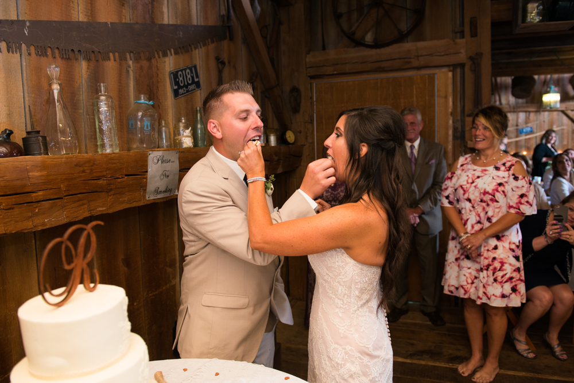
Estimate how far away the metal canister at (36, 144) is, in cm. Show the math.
Edge pixels: (22, 142), (47, 143)
Real span ≈ 7.7 cm
Apparent span = sqrt((47 - 22)^2 + (143 - 142)^2) = 25 px
Focal length ≈ 400 px
Depth = focal length * real span / apparent span = 400 * 7.7 / 25 = 123.2 cm
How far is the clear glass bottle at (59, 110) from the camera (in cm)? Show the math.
Edge pixels: (51, 63), (64, 154)
Real span ≈ 31.7 cm
Apparent span = sqrt((64 - 51)^2 + (154 - 63)^2) = 92 px
Depth = focal length * real span / apparent span = 400 * 31.7 / 92 = 137.8 cm
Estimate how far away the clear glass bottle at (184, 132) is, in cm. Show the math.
Edge pixels: (183, 117), (183, 147)
Real span ≈ 15.7 cm
Apparent span = 147 - 117 = 30 px
Depth = focal length * real span / apparent span = 400 * 15.7 / 30 = 209.3 cm
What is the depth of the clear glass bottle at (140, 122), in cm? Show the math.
Edge pixels: (142, 94), (142, 150)
Real span ≈ 24.6 cm
Apparent span = 150 - 94 = 56 px
Depth = focal length * real span / apparent span = 400 * 24.6 / 56 = 175.7 cm
